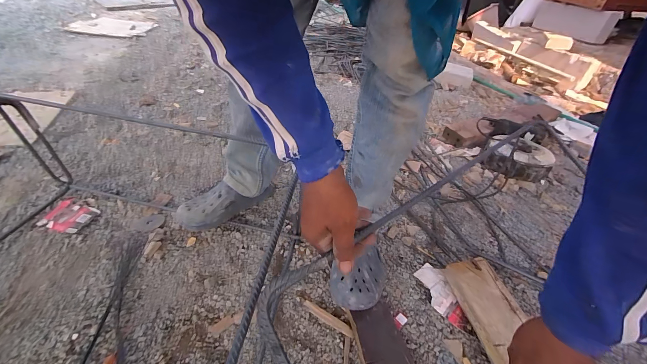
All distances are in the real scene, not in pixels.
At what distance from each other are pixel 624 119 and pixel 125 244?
834 millimetres

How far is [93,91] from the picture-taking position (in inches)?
48.29

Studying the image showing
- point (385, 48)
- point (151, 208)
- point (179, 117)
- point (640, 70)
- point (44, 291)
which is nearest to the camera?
point (640, 70)

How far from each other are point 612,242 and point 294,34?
0.33 meters

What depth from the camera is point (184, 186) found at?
808 millimetres

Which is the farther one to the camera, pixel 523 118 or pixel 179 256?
pixel 523 118

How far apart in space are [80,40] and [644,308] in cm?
258.4

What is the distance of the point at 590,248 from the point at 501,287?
409 mm

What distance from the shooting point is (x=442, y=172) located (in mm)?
936

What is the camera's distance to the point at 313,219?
0.31 metres

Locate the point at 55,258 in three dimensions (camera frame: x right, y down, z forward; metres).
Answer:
(-0.594, 0.169, 0.609)

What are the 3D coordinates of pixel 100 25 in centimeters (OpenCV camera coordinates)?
(-165.8, -116.2, 203.9)

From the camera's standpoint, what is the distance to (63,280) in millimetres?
572

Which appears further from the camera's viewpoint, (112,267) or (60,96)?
(60,96)

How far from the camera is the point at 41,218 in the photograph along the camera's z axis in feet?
2.22

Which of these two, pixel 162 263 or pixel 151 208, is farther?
pixel 151 208

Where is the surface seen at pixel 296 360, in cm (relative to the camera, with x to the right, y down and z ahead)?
(-5.0, 32.5, 49.9)

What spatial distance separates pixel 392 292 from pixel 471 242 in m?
0.28

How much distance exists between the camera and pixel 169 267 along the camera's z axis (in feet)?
2.02

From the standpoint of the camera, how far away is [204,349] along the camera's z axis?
1.639 feet

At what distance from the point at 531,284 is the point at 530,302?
53 mm

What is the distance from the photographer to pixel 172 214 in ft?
2.39

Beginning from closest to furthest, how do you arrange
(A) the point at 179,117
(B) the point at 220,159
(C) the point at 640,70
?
(C) the point at 640,70, (B) the point at 220,159, (A) the point at 179,117
